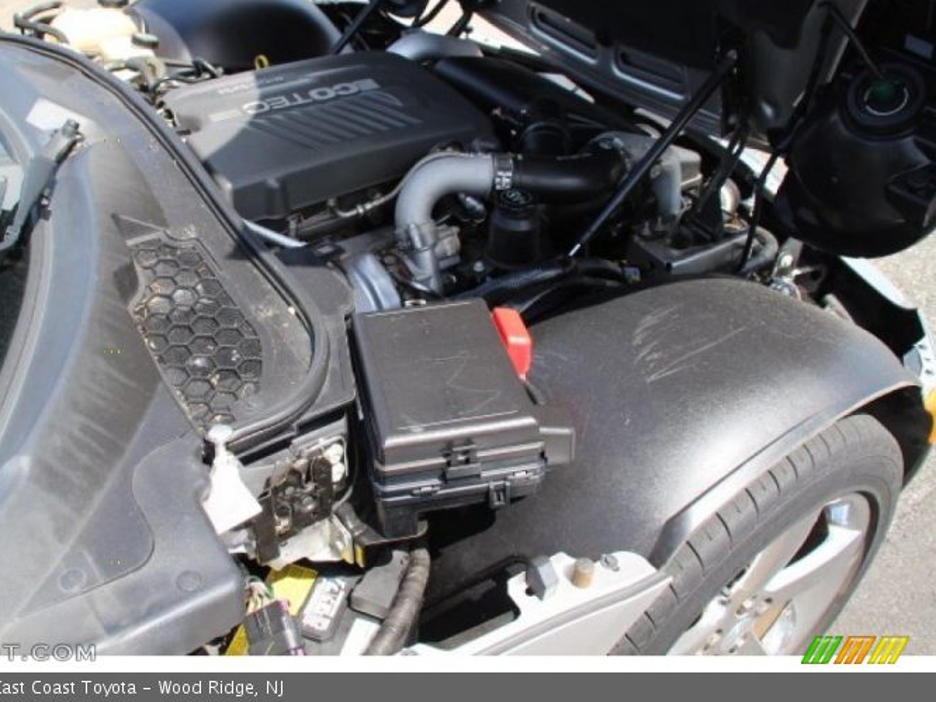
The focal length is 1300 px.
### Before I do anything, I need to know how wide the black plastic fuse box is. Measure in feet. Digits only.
0.6

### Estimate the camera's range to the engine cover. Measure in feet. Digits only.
6.2

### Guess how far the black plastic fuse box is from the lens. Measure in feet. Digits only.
4.8

